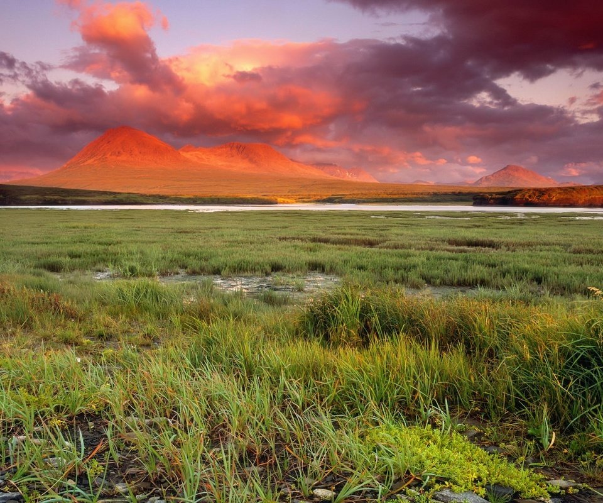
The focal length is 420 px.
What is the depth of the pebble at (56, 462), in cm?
277.0
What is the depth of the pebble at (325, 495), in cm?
250.0
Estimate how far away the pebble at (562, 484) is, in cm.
261.9
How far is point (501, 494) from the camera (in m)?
2.578
